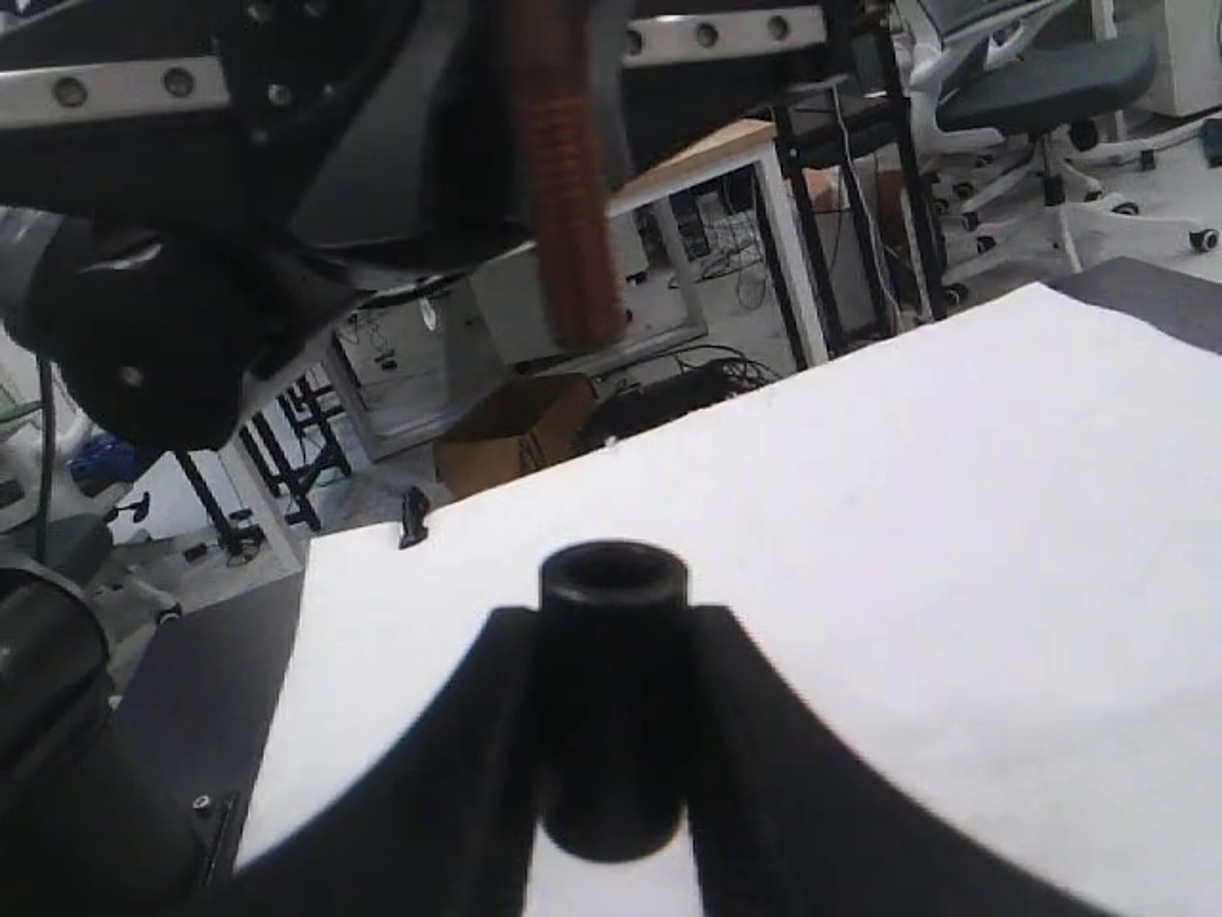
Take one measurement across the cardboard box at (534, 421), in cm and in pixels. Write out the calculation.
Real size ≈ 41.5 cm
Edge pixels: (433, 459), (595, 399)
Size in the image = sqrt((595 - 433)^2 + (459 - 399)^2) = 173 px
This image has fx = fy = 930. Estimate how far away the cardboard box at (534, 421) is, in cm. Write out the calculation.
Depth = focal length * real size / size in the image = 930 * 41.5 / 173 = 223.1 cm
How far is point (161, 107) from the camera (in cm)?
14.4
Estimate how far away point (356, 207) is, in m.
0.134
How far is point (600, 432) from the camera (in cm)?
210.2
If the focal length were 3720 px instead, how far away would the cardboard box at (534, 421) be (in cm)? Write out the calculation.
Depth = focal length * real size / size in the image = 3720 * 41.5 / 173 = 892.4 cm
